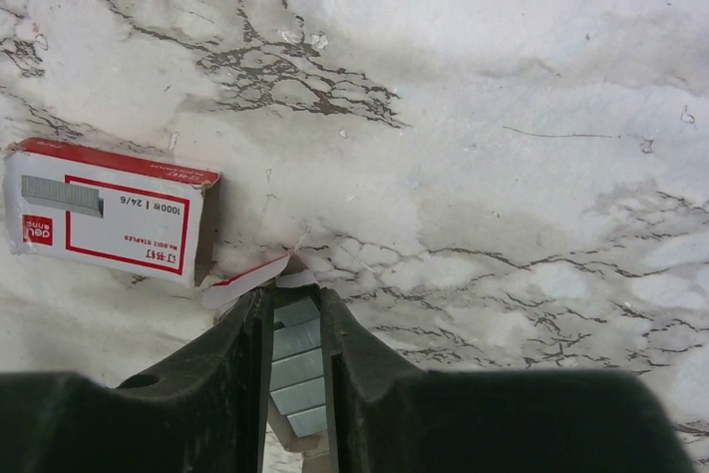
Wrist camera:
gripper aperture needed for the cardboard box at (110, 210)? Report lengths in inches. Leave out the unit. 1.5
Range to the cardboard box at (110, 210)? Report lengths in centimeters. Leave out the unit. 14.4
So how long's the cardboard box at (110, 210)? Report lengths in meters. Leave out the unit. 0.070
